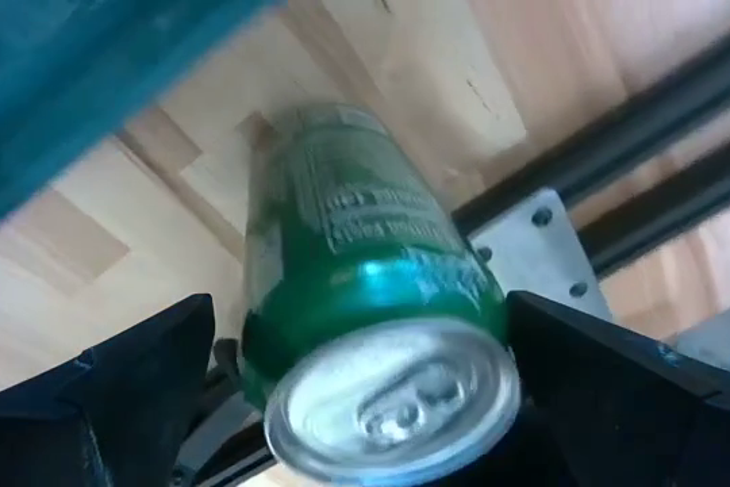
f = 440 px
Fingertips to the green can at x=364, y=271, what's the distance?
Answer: 2.6cm
